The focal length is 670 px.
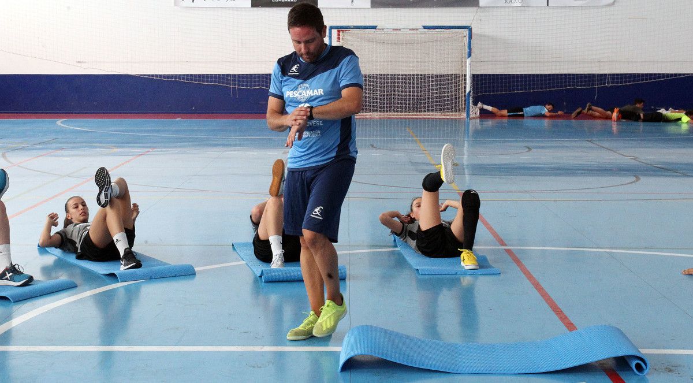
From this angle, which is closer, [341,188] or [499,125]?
[341,188]

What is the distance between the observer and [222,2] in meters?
20.2

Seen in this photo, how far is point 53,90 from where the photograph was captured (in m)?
20.8

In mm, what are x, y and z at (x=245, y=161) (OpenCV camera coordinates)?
(-1617, -479, 10719)

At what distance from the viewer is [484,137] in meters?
14.5

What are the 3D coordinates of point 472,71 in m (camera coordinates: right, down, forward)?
(3.85, -3.66, 20.58)

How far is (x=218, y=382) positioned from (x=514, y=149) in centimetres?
1016

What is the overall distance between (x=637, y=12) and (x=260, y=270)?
18.7m

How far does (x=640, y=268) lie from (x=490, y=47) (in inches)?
639

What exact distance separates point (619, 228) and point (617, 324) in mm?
2624

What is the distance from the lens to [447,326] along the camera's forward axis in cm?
391

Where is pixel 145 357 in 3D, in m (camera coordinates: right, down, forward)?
(-1.02, 0.84, 3.41)

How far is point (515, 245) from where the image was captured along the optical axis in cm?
575

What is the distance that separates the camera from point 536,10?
20.0m

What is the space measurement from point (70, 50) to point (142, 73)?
7.39 ft

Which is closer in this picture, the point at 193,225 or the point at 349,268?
the point at 349,268

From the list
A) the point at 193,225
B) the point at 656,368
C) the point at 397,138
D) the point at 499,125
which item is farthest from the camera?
the point at 499,125

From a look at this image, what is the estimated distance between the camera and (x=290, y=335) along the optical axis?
367cm

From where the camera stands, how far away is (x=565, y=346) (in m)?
3.36

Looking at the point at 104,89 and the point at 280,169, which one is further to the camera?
the point at 104,89

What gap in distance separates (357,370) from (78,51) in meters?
19.7

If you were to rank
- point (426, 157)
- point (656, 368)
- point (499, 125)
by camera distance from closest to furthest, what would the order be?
point (656, 368)
point (426, 157)
point (499, 125)

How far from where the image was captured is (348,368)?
130 inches
